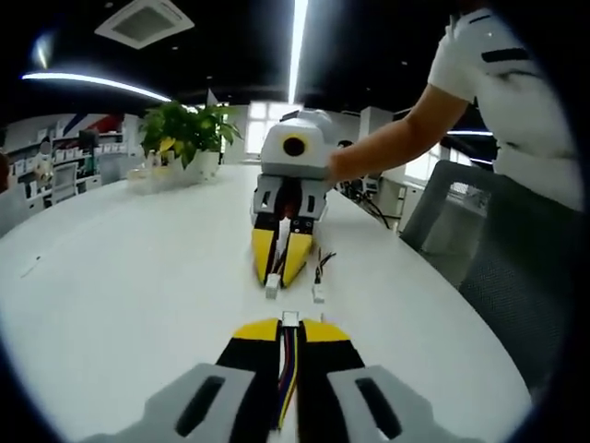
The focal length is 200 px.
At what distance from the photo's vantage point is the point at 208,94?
1.592 m

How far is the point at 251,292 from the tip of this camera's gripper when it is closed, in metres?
0.046

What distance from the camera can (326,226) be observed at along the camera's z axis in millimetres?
327

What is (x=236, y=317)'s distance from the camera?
0.419 ft

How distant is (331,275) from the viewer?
7.52 inches

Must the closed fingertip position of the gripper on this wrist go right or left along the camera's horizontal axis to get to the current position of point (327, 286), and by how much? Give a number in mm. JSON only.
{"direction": "right", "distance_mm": 35}

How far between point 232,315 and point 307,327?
0.207 feet

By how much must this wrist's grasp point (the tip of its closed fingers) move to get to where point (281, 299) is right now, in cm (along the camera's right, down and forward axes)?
(-0.6, 0.7, 2.8)

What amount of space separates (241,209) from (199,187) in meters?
0.290

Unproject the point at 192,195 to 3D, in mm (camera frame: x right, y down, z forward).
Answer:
(-270, -92, 468)

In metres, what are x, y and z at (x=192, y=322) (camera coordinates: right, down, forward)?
(-0.072, 0.066, 0.114)

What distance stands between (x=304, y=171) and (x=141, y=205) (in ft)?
1.296

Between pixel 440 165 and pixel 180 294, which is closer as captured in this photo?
pixel 180 294

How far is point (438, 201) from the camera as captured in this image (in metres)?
0.258

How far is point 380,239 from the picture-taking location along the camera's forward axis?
296 mm

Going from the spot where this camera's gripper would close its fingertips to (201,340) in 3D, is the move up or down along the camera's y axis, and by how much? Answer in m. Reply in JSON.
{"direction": "down", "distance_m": 0.022}

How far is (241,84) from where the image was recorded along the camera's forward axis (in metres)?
3.759

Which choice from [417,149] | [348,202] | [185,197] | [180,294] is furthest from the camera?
[348,202]

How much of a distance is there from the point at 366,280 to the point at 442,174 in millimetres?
246

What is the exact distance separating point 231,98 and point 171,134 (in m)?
5.723

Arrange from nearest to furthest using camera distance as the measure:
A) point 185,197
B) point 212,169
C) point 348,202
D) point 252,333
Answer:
point 252,333, point 185,197, point 348,202, point 212,169

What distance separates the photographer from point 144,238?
216mm

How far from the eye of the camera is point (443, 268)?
217mm

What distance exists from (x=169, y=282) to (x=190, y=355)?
8.3 cm

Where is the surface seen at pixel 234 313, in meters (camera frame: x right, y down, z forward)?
(-0.043, 0.062, 0.131)

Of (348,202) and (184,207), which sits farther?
(348,202)

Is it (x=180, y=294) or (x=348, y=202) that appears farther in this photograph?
(x=348, y=202)
